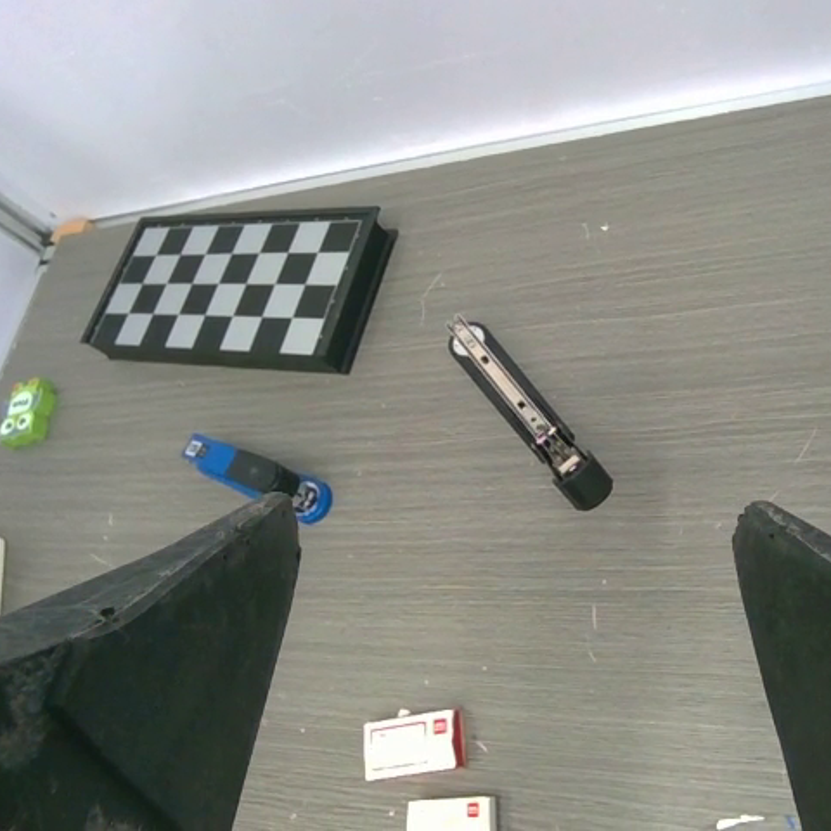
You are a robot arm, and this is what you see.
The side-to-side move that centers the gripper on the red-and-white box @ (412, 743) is 7.4 centimeters to the left.
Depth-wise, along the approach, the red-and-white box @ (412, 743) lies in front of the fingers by 7.5 centimeters.
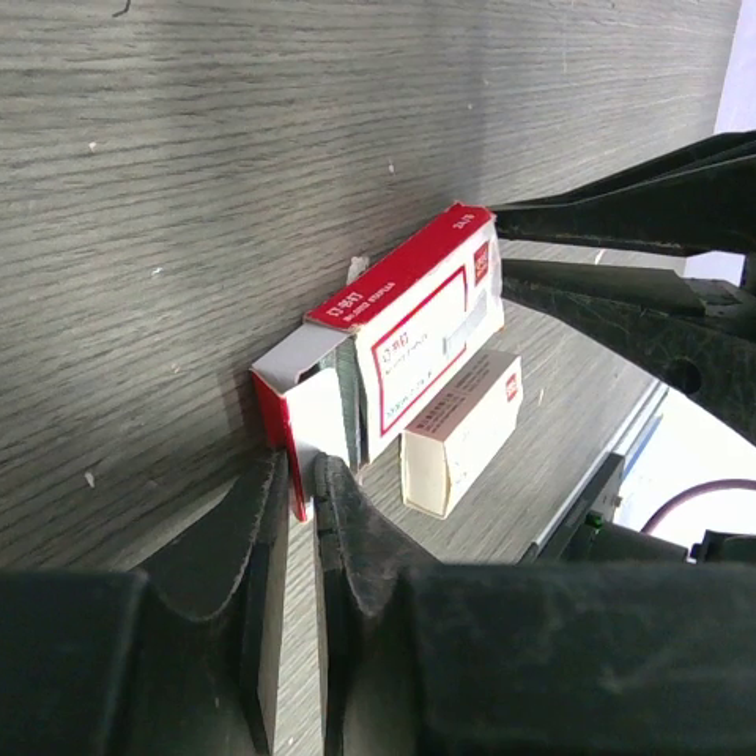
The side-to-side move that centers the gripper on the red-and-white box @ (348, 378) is 1.1 centimeters to the right.
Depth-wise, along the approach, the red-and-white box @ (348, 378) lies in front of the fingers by 1.5 centimeters.
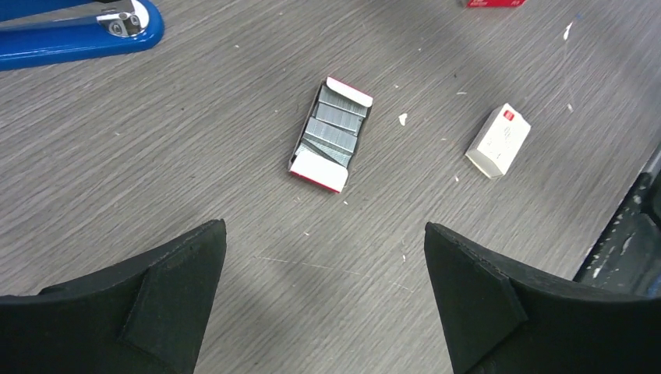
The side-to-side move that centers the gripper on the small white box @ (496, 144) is 13.1 centimeters to the right.
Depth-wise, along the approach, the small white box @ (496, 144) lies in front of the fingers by 11.0 centimeters.
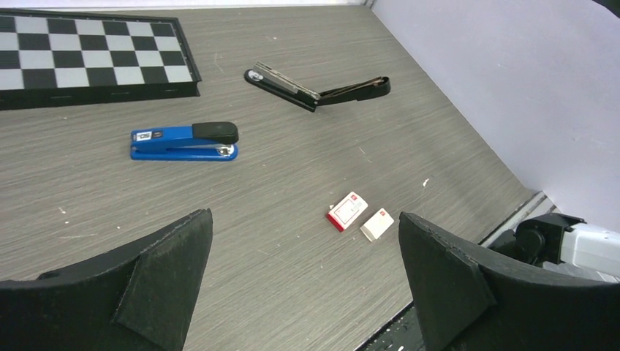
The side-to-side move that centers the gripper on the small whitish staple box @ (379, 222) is 11.9 centimeters to the right.
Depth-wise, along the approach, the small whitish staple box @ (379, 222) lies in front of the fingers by 19.7 centimeters.
